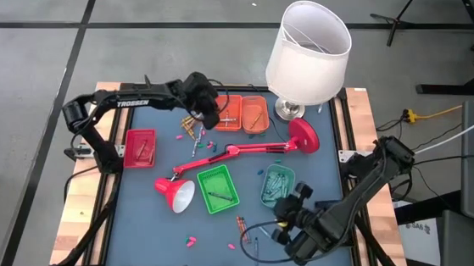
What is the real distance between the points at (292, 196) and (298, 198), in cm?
1.8
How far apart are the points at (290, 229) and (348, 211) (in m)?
0.21
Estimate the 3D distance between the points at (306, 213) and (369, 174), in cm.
19.0
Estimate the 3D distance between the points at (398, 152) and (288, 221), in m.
0.32
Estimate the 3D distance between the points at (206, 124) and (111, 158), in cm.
34.4
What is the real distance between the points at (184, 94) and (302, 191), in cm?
44.8
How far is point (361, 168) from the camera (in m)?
0.88
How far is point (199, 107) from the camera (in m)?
0.92
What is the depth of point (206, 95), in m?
0.90
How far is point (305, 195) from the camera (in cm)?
76.9
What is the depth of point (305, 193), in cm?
76.9
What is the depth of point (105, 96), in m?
0.70
